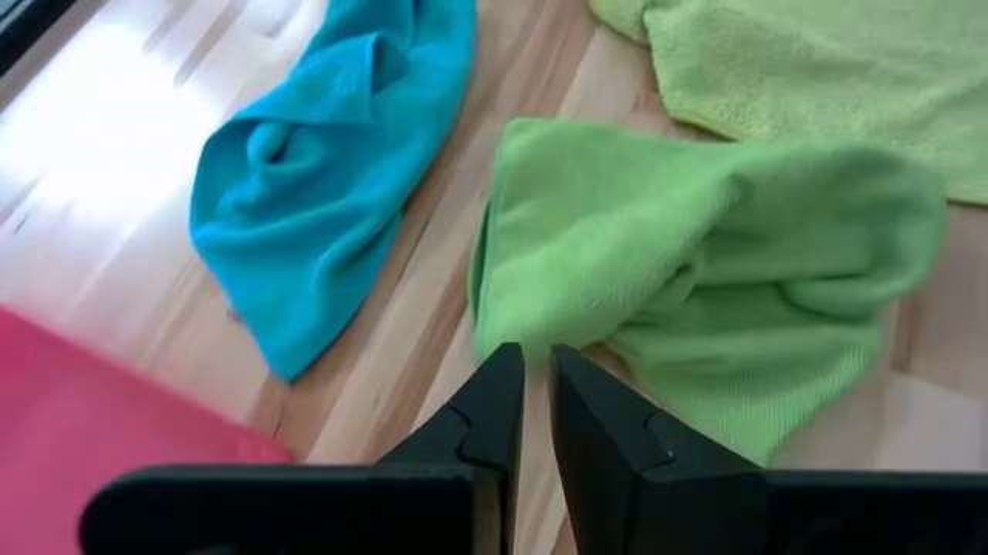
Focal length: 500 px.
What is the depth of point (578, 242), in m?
0.252
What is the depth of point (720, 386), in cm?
24.9
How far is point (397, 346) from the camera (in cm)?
28.3
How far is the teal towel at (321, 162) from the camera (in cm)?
31.2
